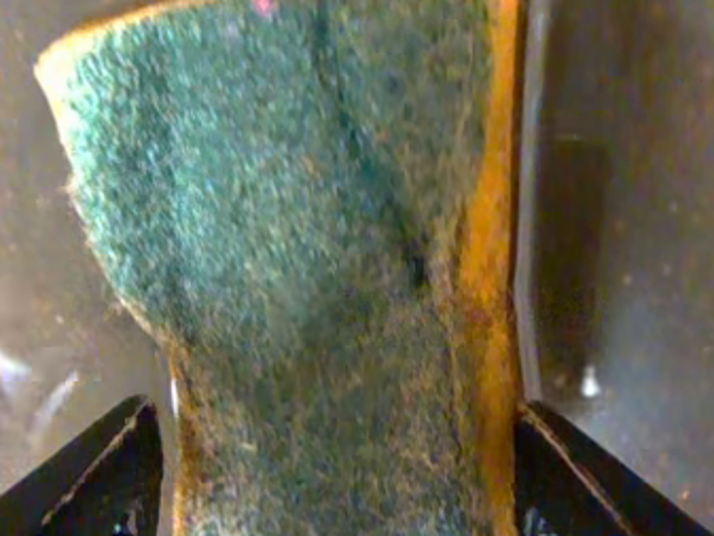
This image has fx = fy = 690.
Q1. Sideways distance, fingertips to the sponge at (297, 231)? No need to be exact.
A1. 4 mm to the left

Q2. From the wrist camera's point of view, how high or low is the sponge at (297, 231) relative to the gripper's aim? No need to be exact.
A2. 33 mm up

